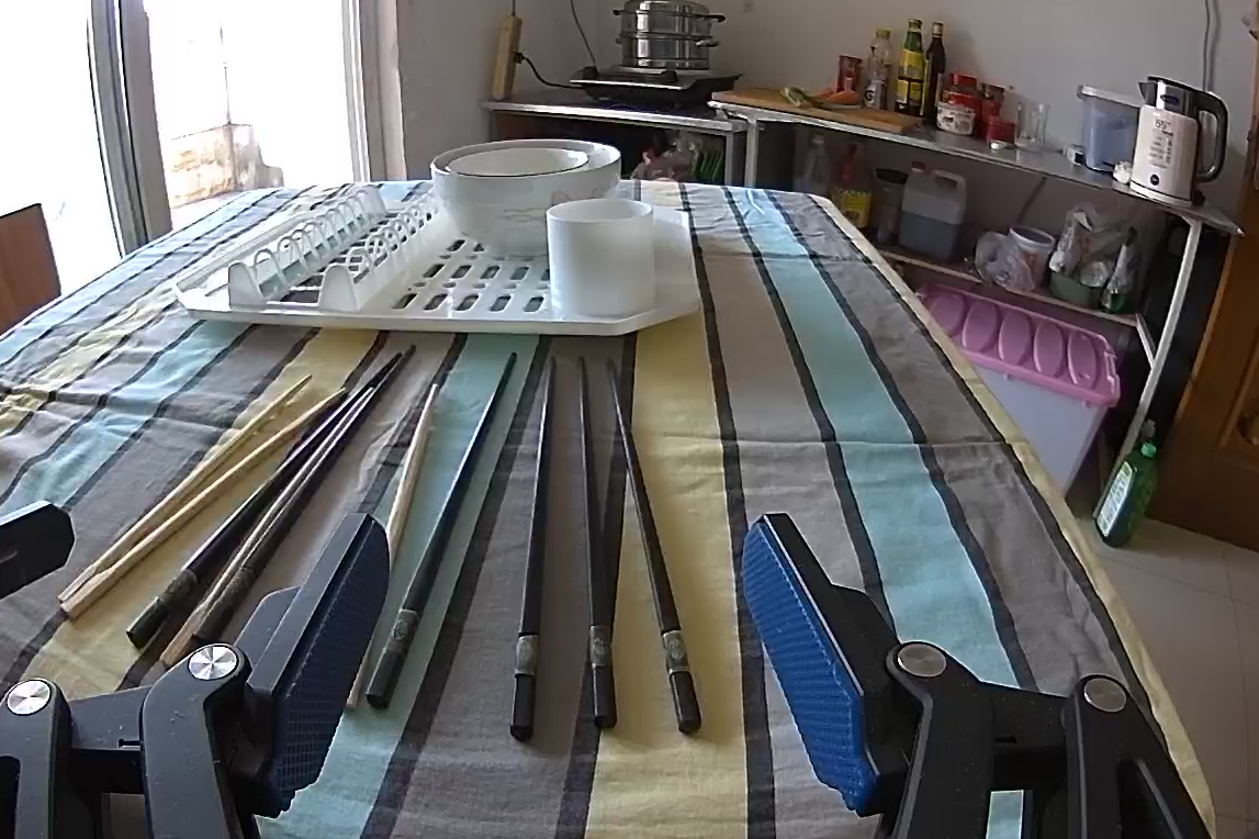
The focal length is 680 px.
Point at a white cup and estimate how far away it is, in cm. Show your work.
Pixel: (598, 241)
Endpoints: (549, 261), (654, 255)
Size in the image = √((654 - 549)² + (261 - 255)²) = 105 px
Actual size ≈ 6.5 cm
Distance from the camera = focal length · actual size / size in the image = 680 · 6.5 / 105 = 42.1 cm
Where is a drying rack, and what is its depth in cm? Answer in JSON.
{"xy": [415, 256], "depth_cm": 54.2}
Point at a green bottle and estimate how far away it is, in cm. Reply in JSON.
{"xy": [1128, 493], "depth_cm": 102.8}
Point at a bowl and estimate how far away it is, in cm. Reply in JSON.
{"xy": [501, 186], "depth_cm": 47.8}
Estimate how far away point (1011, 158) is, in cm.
110.1
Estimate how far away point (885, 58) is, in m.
1.477
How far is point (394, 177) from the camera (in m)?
1.661
